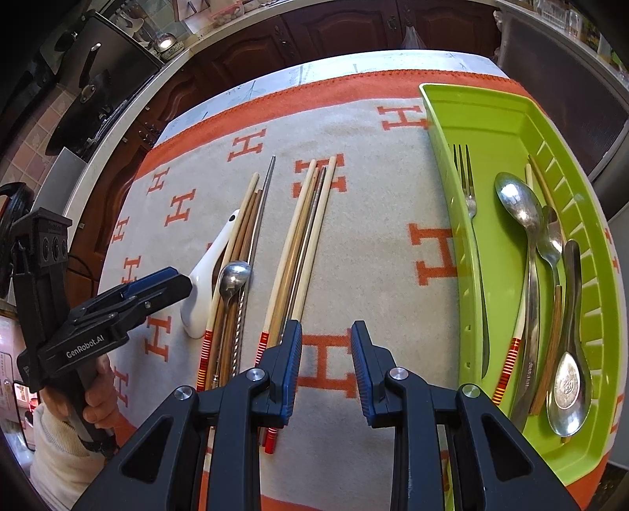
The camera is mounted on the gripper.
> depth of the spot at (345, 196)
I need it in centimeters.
18.3 cm.
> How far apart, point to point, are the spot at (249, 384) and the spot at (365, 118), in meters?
0.245 m.
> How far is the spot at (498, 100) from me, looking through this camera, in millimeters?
132 mm.
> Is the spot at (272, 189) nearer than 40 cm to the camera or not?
Yes.
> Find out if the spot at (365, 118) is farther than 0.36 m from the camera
No.
